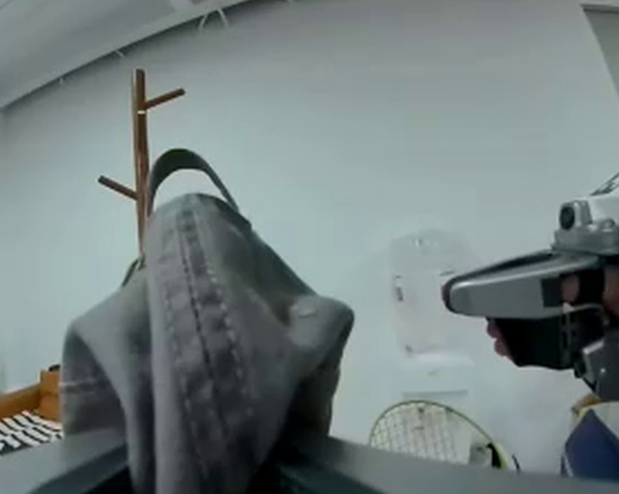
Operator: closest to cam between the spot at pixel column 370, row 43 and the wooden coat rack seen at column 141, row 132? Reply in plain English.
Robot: Going with the wooden coat rack seen at column 141, row 132.
